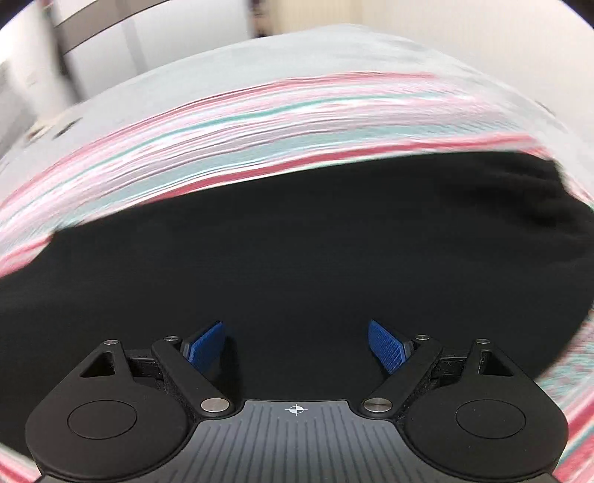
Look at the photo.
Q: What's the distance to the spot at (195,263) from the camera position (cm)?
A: Around 18.6 centimeters.
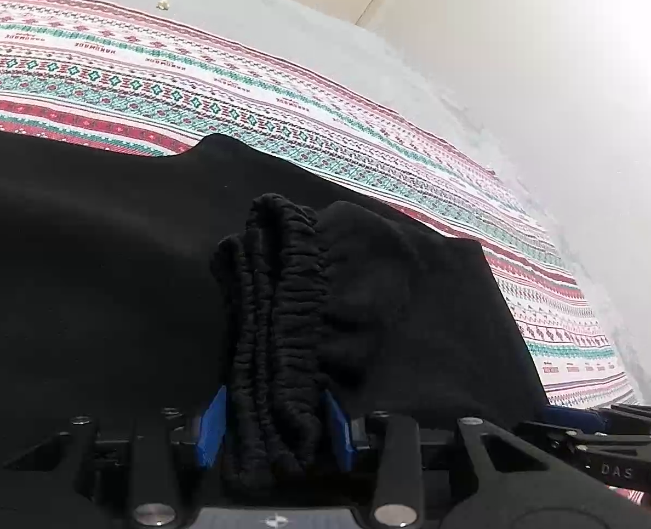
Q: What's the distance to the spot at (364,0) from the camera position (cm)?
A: Around 205.2 centimeters.
